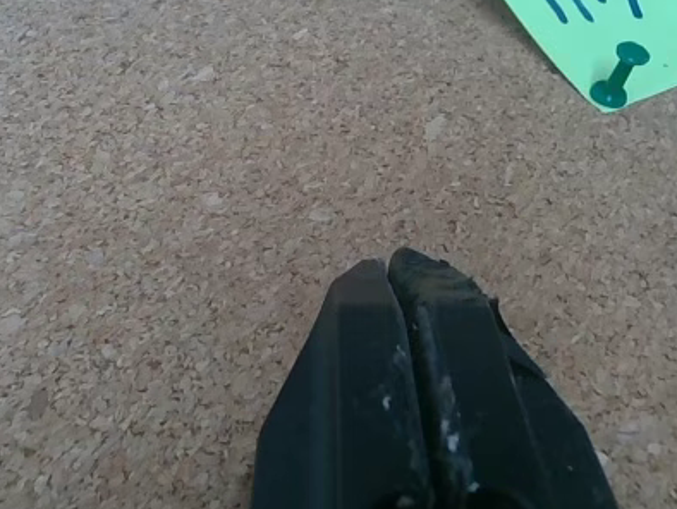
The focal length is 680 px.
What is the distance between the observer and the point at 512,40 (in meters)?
0.153

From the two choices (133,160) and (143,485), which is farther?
(133,160)

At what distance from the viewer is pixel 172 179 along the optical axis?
121 mm

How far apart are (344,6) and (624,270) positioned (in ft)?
0.293

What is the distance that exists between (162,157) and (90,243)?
0.022m

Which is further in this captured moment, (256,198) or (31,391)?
(256,198)

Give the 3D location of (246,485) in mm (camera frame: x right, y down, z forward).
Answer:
(-12, 30, 89)

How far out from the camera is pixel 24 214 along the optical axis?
0.114 metres

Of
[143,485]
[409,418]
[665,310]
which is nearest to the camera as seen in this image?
[409,418]

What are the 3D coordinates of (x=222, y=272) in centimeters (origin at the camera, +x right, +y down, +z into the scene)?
(-1.9, 0.3, 10.9)

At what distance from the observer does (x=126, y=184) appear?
0.391ft

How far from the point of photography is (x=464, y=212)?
0.119 m

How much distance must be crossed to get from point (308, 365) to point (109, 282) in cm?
4.3

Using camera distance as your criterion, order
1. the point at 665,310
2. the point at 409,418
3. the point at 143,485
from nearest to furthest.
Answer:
the point at 409,418 < the point at 143,485 < the point at 665,310

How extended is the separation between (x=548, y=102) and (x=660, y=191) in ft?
0.097

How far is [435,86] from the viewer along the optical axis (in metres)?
0.141

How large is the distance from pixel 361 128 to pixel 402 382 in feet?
0.237

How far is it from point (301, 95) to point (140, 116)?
0.032m

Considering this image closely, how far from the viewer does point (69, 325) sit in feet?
0.333

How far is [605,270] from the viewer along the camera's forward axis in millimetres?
113

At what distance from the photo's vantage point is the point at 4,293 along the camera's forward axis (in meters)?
0.104

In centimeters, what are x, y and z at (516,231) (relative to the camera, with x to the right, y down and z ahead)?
(3.1, -0.4, 11.7)

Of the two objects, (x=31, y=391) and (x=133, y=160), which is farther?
(x=133, y=160)
